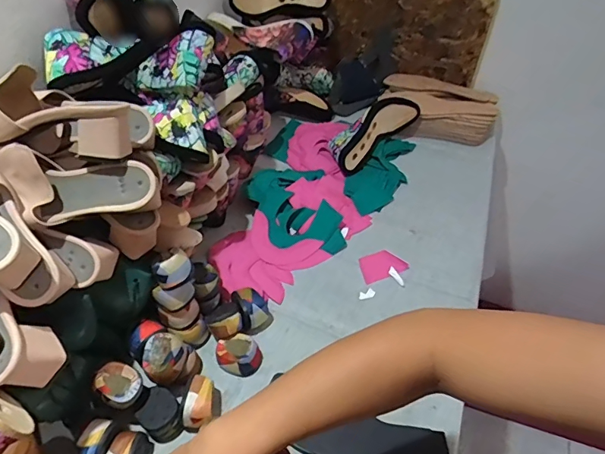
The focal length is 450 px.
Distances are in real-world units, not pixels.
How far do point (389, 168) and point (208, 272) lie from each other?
0.460 m

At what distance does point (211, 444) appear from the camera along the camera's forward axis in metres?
0.351

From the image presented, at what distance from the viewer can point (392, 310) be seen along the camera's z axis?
72.1 centimetres

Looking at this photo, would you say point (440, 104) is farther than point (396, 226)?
Yes

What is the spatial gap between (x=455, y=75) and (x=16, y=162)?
980mm

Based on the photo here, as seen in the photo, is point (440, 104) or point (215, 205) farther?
point (440, 104)

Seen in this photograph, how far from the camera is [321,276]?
0.751 meters

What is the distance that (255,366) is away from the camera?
64.7cm

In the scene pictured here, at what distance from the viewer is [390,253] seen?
79.3 cm

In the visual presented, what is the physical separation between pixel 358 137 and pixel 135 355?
588 mm

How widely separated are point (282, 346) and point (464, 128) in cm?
66.1

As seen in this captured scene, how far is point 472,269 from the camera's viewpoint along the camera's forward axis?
76.8 cm

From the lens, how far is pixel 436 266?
78.1 centimetres

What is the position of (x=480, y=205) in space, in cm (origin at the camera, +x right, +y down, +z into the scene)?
(34.7, -4.2, 89.1)

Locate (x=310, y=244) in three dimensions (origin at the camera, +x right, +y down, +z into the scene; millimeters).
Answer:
(13, 32, 796)

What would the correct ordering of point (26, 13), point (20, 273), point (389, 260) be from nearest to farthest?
point (20, 273)
point (26, 13)
point (389, 260)

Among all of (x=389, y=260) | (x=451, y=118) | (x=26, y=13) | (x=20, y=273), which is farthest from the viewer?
(x=451, y=118)

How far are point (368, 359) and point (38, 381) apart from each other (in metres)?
0.330

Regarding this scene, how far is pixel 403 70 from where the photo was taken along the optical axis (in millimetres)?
1144

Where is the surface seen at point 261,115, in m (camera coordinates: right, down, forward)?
(-0.081, -0.222, 0.894)

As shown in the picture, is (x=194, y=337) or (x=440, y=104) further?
(x=440, y=104)

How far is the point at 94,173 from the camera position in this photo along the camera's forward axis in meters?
0.522

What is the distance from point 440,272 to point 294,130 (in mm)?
478
